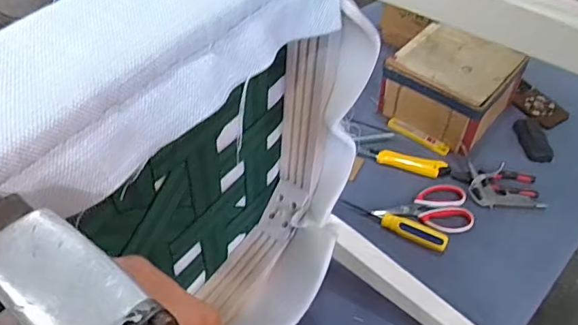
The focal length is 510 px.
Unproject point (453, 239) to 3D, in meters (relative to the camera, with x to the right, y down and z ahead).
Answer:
(0.281, 0.131, 0.854)

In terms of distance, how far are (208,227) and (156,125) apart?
0.31 m

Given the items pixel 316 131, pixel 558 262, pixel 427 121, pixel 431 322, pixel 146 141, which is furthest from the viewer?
pixel 427 121

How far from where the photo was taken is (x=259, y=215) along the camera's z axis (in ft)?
2.47

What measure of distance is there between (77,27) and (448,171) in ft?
2.55

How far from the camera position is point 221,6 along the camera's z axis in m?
0.36

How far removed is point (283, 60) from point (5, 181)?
0.36m

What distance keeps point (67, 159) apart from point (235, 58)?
143 mm

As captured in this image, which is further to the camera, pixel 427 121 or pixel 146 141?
pixel 427 121

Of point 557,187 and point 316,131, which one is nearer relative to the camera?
point 316,131

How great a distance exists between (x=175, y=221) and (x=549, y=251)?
25.64 inches

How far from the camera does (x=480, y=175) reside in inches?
37.18

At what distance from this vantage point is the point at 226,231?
0.69 m

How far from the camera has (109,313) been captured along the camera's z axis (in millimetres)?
206

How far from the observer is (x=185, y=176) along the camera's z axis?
534 millimetres

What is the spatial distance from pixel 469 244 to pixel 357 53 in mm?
454

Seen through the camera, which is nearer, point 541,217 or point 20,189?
point 20,189

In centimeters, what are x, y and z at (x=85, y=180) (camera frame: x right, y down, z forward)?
(-12.2, 1.1, 31.6)

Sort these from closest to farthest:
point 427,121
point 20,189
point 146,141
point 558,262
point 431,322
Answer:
1. point 20,189
2. point 146,141
3. point 431,322
4. point 558,262
5. point 427,121

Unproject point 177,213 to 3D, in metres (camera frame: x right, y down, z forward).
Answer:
(-0.120, 0.055, 0.560)

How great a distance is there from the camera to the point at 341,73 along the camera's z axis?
579 millimetres

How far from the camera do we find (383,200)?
91.3 centimetres

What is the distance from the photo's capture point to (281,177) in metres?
0.74
